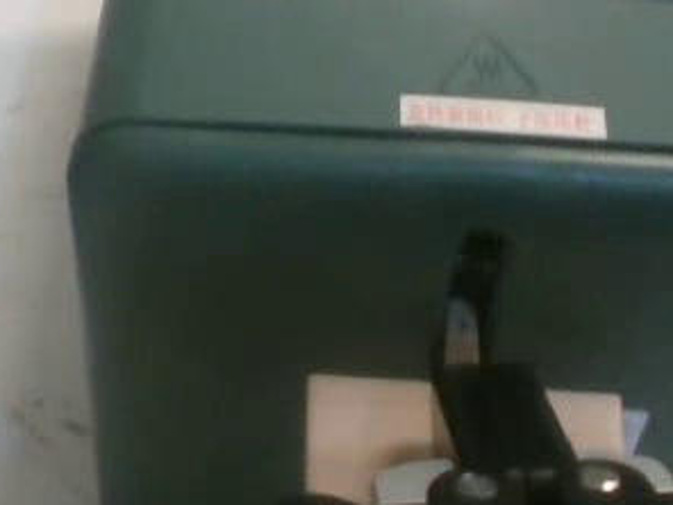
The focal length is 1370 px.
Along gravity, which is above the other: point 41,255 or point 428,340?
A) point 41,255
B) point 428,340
B
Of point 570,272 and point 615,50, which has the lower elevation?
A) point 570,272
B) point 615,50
A
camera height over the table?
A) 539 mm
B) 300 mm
B
